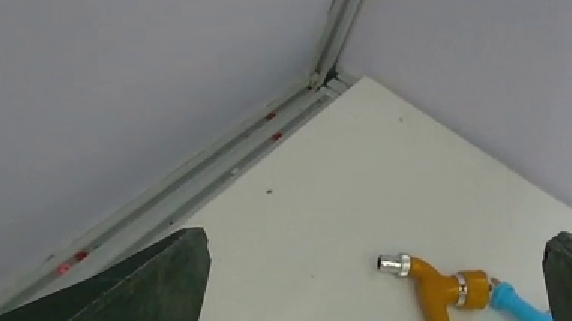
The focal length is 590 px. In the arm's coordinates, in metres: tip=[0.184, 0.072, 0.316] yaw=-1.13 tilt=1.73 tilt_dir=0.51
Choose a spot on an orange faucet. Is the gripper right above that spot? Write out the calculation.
Orange faucet: at (467, 290)
Where the gripper would land: below the image
Offset right in the image ≈ 0.203 m
Offset up in the image ≈ 0.250 m
Image right, in the arm's axes = (cos(yaw), sin(yaw)) = (cos(-1.13), sin(-1.13)) = (0.427, -0.904)
Image up, in the arm's axes = (-sin(yaw), cos(yaw)) = (0.904, 0.427)
Move = offset right × image right + offset up × image up = 0.203 × (0.427, -0.904) + 0.250 × (0.904, 0.427) = (0.313, -0.077) m
New position = tip + move = (0.184, 0.072) + (0.313, -0.077) = (0.497, -0.005) m
Distance to move = √(0.313² + (-0.077)²) = 0.322 m
Lined up (within 0.02 m)? 0.322 ≥ 0.02, so no
